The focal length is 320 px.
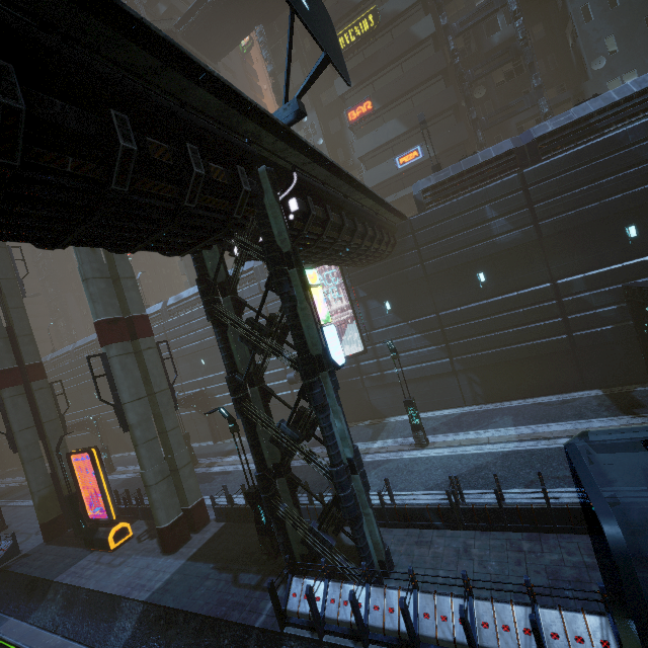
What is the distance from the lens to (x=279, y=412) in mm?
26172

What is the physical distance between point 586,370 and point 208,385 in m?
27.2

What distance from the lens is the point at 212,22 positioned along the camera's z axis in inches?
1227

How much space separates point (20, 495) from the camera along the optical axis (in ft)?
103

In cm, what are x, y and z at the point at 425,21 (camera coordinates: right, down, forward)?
(822, -2441, 2617)

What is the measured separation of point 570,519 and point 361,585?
19.2 ft

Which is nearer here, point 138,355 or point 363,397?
point 138,355

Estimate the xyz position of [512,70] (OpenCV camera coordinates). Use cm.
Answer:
(1622, -2178, 2783)

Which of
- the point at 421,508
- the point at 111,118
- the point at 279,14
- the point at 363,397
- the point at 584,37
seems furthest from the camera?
the point at 279,14

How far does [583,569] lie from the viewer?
7.65 meters

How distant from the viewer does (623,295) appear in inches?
617

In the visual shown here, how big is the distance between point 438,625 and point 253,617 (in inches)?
208

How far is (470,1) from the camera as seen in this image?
89.5 ft

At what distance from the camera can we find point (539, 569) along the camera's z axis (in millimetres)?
7988

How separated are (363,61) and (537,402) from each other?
3072 cm

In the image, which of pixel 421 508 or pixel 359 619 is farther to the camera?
pixel 421 508

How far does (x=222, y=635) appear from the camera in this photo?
9273mm

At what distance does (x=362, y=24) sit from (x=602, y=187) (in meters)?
25.2

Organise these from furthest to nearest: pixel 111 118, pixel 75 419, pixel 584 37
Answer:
pixel 75 419, pixel 584 37, pixel 111 118

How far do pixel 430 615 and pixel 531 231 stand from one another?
1720 cm

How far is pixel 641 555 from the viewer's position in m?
7.57

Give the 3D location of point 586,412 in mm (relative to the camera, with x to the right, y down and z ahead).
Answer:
(11955, 4031, 14742)

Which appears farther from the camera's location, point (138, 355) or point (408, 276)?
point (408, 276)
